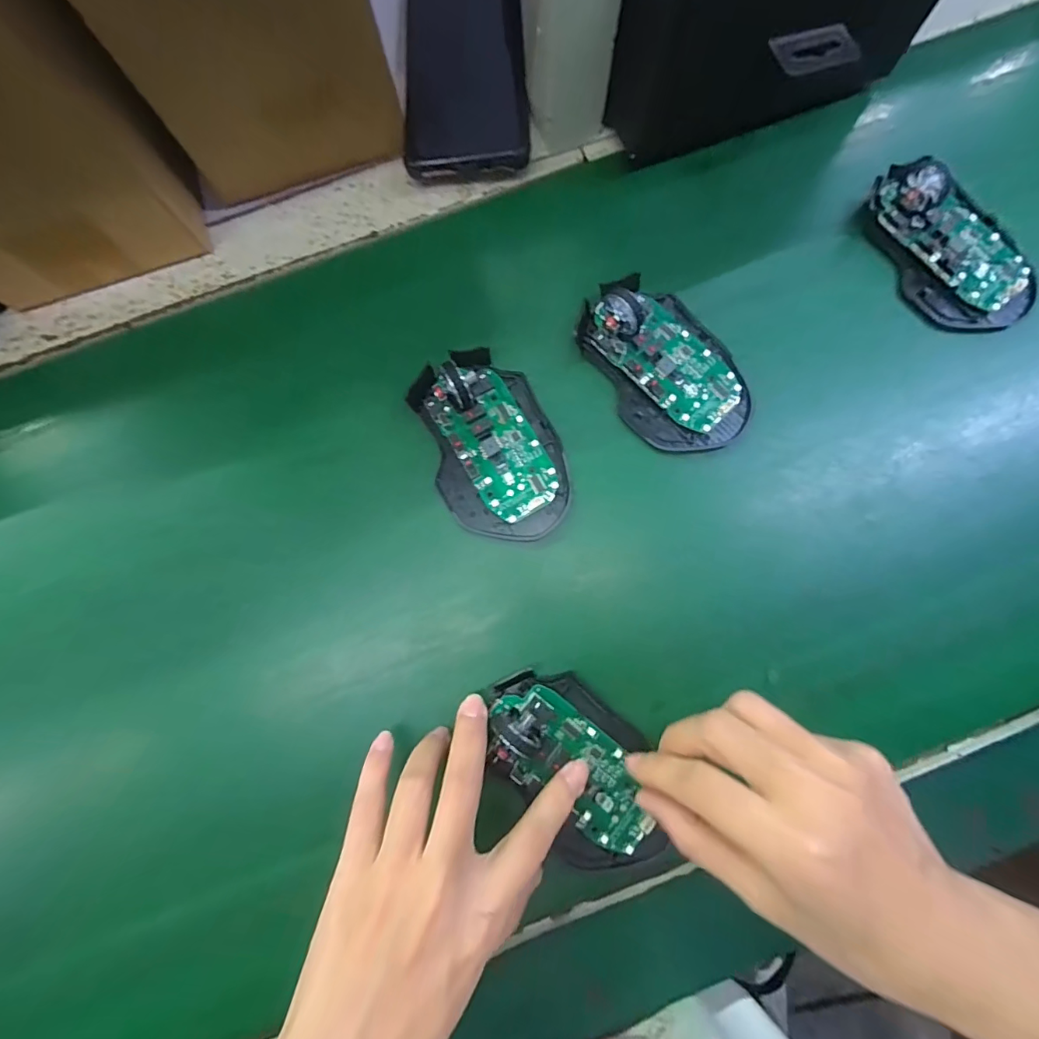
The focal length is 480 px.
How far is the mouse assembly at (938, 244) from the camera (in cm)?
28.7
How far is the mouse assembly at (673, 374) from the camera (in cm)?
27.5
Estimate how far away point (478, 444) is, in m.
0.256
